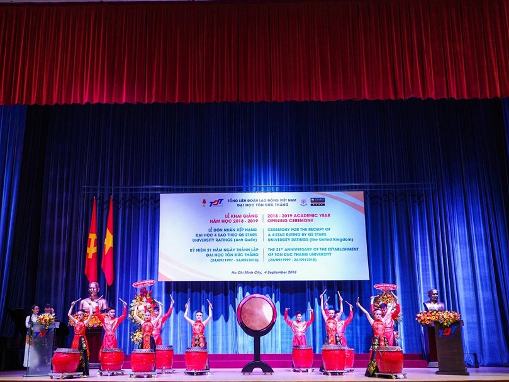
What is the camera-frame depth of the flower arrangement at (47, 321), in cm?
730.5
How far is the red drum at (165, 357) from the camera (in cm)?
773.8
